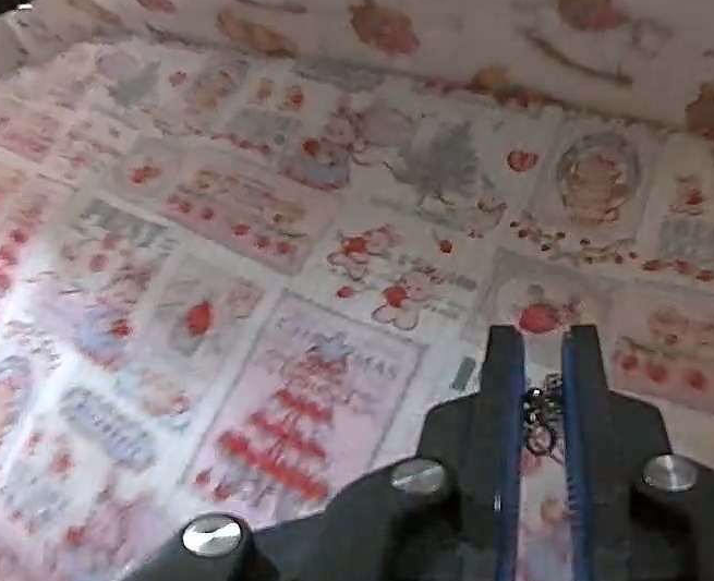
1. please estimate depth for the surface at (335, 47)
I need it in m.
0.258 metres
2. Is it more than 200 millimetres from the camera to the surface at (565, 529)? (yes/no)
no
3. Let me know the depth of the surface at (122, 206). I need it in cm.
26.4 centimetres
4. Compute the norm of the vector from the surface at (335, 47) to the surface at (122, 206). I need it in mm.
109 millimetres
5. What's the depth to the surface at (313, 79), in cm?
26.6 centimetres
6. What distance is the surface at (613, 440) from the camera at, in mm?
85 millimetres
